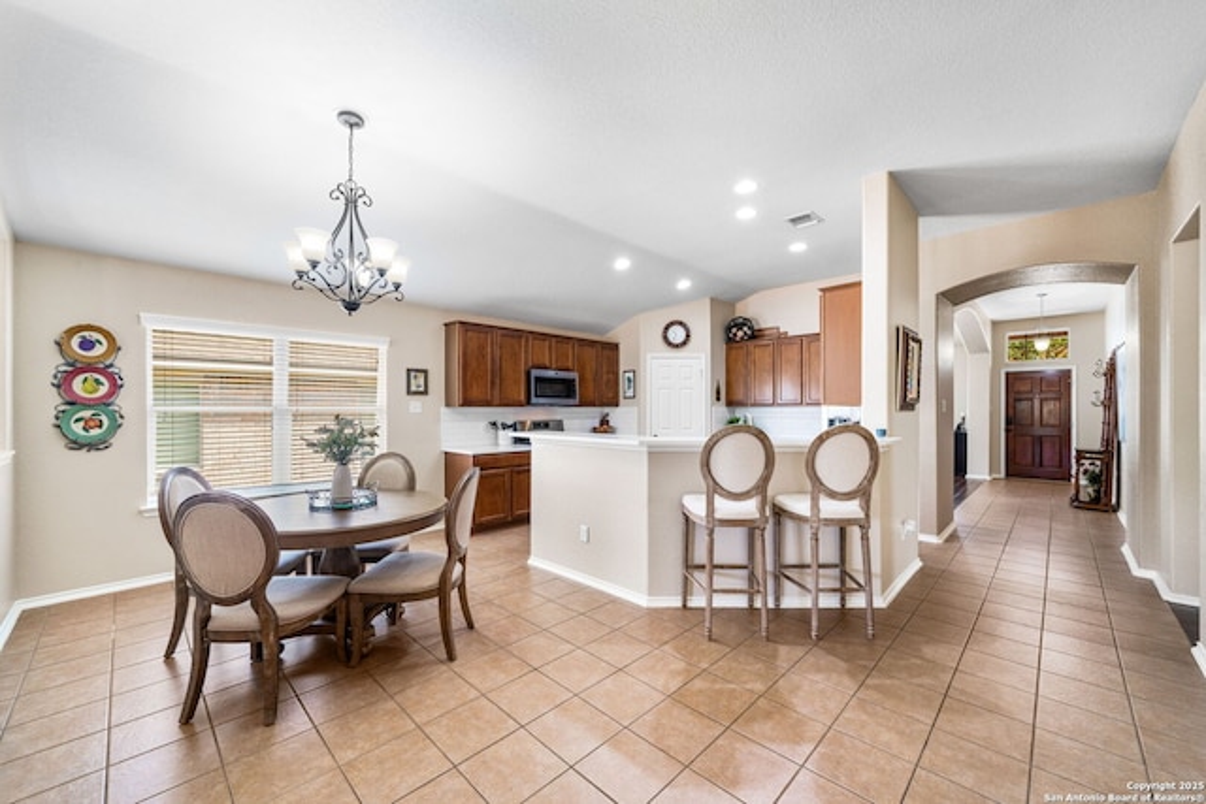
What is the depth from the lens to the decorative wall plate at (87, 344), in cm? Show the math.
Edge pixels: (55, 344), (118, 344)
True span across the line of sight ≈ 42.9 cm
Span in pixels = 118 − 55 = 63 px
Focal length ≈ 500 px
Distance from the camera = focal length × true span ÷ span in pixels = 500 × 42.9 ÷ 63 = 340.5 cm
